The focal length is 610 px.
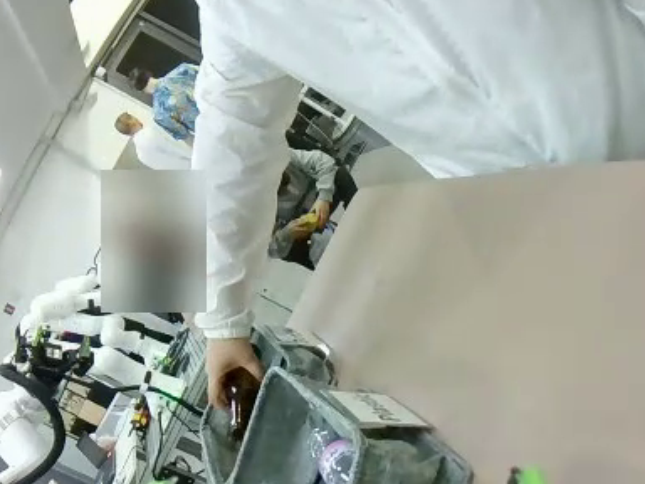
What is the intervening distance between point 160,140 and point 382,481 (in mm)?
4279

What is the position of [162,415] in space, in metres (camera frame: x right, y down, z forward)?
(-0.686, 0.726, 2.430)

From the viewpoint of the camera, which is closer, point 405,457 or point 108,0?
point 405,457

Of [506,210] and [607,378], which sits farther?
[506,210]

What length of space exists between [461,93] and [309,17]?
0.632 feet

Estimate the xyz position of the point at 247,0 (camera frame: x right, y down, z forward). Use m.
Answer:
(-0.089, -0.289, 0.681)

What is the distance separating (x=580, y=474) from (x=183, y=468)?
2535 millimetres

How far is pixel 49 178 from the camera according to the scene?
5464 millimetres

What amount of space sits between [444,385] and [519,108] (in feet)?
1.04

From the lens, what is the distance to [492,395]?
51.2 centimetres

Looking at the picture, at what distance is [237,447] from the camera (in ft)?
3.14

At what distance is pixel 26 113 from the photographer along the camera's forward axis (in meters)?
4.55

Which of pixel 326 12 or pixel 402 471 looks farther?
pixel 326 12

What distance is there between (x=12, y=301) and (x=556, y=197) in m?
5.60

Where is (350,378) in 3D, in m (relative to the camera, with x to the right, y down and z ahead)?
(0.037, 0.181, 0.789)

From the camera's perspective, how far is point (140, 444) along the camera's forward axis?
261.2 cm

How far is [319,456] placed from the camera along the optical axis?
65.9 centimetres

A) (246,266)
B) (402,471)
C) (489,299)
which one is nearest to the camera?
(402,471)

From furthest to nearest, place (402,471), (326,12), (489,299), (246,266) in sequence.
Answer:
1. (246,266)
2. (326,12)
3. (489,299)
4. (402,471)

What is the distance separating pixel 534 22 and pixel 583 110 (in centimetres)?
11.3

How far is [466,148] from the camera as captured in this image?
0.75 m

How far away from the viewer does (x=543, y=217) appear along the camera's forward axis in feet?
1.90

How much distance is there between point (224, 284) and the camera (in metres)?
0.86
